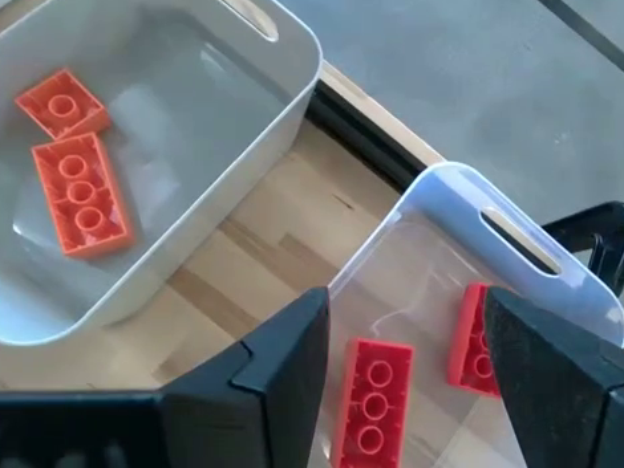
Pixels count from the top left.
Q1. Does the red block at pixel (x=376, y=393) lie closer than 100 mm to the tips of the claw?
A1. No

Q2. gripper pushed 67 mm where it points... still short of the orange block at pixel (x=89, y=215)?
A2. Yes

Q3. left/right distance from the fingertips to the orange block at pixel (x=89, y=215)
A3. 165 mm left to line up with the orange block at pixel (x=89, y=215).

